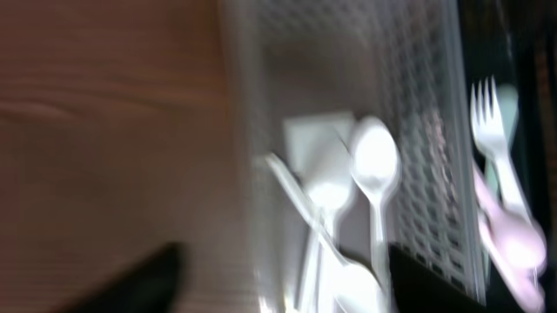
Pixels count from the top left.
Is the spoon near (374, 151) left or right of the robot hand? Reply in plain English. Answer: right
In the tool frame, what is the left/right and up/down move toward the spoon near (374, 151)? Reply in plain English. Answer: You'd move 0.076 meters right and 0.025 meters down.
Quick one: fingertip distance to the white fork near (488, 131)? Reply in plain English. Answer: Distance is 0.239 meters.
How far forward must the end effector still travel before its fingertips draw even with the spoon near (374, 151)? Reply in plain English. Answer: Looks like 0.137 meters.
